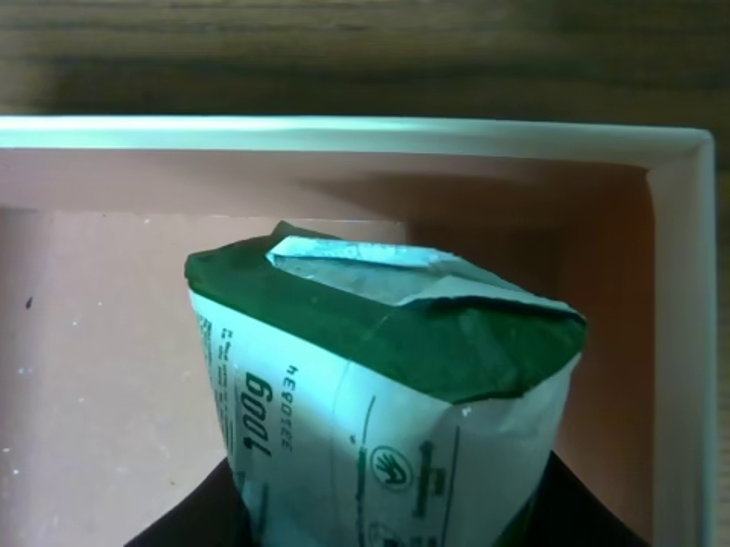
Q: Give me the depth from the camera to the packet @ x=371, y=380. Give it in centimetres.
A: 5.3 cm
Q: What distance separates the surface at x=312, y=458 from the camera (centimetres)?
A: 5.9 cm
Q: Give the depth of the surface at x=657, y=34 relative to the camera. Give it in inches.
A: 5.7 in
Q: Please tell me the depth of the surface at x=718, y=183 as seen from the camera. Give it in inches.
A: 5.5 in
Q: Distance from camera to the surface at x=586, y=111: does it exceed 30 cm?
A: nope
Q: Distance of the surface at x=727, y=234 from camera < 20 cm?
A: yep
